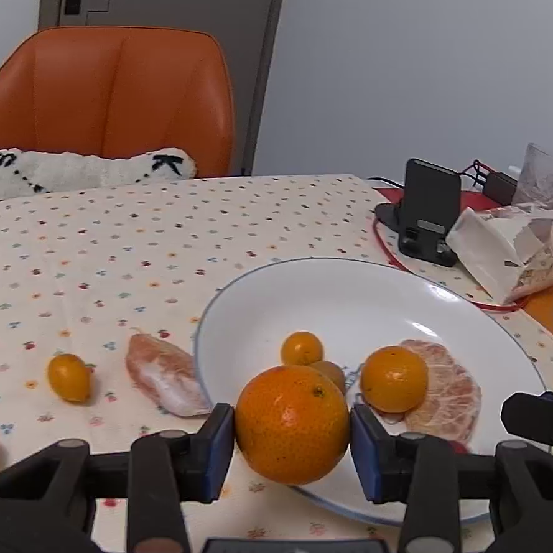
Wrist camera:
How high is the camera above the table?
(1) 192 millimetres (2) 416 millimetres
(1)
